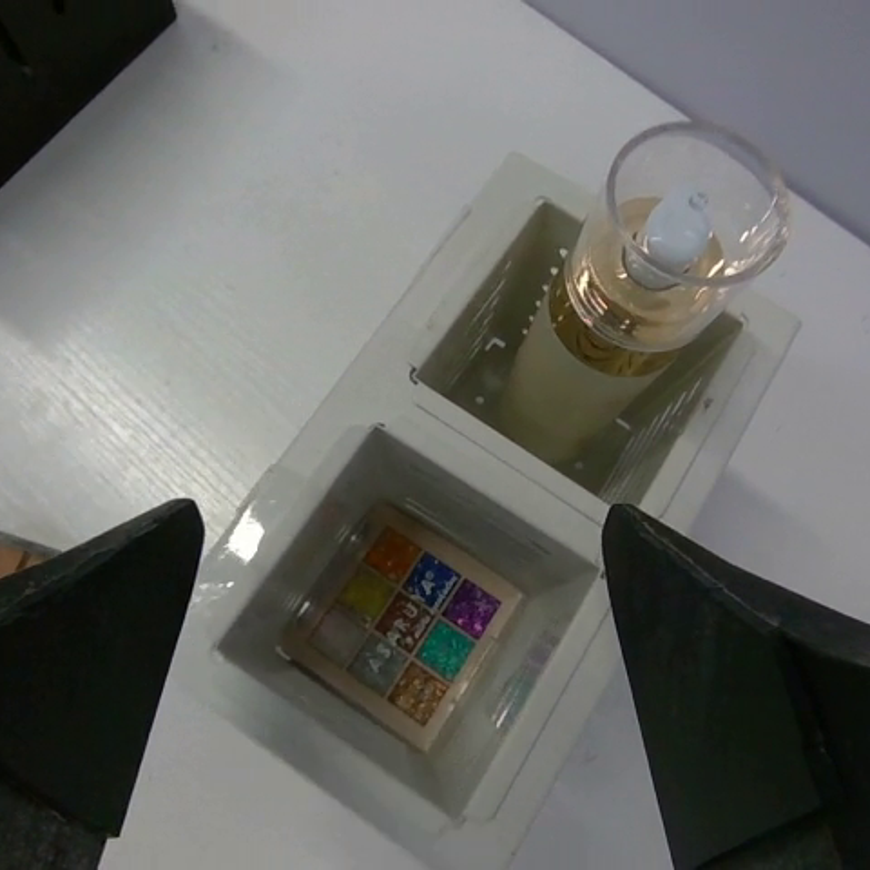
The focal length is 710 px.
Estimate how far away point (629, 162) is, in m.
0.161
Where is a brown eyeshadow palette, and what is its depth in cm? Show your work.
Position in the image: (415, 615)
Edge pixels: (336, 576), (474, 673)
Size in pixels = √((474 − 336)² + (673 − 576)²) = 169 px
True size ≈ 6.8 cm
Distance = focal length × true size ÷ size in pixels = 710 × 6.8 ÷ 169 = 28.6 cm
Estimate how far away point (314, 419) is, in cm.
20.1
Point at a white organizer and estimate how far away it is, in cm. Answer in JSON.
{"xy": [403, 434], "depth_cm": 20.0}
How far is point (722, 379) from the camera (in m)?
0.211
